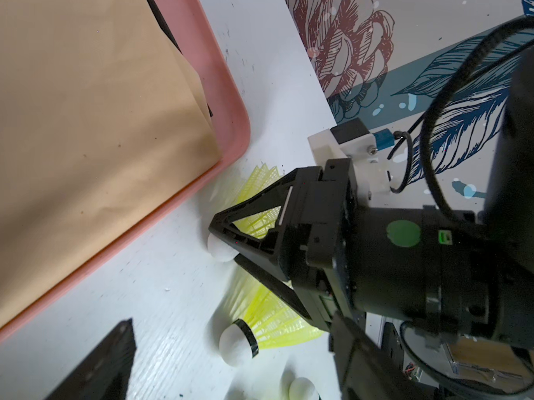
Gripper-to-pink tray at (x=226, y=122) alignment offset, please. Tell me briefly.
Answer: Slide 0.9 centimeters to the left and 2.5 centimeters up.
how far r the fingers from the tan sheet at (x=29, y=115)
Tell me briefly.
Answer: Estimated at 13.6 centimeters.
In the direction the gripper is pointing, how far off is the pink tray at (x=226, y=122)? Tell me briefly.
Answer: Around 17.5 centimeters to go.
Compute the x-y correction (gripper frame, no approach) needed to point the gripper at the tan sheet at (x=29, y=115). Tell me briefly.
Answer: Move 10.4 centimeters to the left and 5.7 centimeters up.
